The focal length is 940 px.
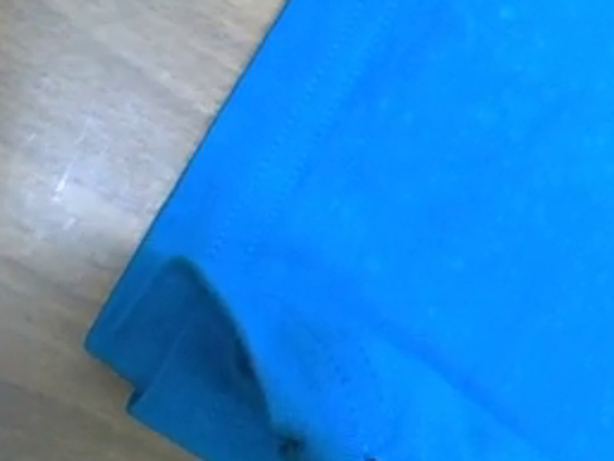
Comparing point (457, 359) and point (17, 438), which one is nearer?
point (17, 438)

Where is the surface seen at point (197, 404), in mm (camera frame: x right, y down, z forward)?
(-24, 38, 201)

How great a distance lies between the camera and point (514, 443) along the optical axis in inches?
8.55

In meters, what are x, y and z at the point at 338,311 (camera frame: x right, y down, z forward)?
(0.007, 0.018, 0.209)

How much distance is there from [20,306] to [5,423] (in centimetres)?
2.4

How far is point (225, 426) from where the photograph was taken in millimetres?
202

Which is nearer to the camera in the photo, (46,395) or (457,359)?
(46,395)

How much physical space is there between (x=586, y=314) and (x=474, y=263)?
0.032 metres

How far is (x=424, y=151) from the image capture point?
21.6cm

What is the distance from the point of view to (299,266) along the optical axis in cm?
20.8

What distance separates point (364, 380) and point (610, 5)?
0.109 metres

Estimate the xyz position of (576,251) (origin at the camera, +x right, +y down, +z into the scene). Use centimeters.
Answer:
(6.6, 0.5, 22.4)

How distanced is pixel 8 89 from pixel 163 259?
45mm

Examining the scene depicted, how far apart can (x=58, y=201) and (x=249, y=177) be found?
40 millimetres

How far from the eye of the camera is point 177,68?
0.673ft

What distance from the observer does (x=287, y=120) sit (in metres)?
0.209

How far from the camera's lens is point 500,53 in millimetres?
222

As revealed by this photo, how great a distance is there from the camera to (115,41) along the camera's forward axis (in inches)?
7.97

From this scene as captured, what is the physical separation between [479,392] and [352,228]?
0.049 metres

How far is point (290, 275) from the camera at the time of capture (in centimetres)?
20.7
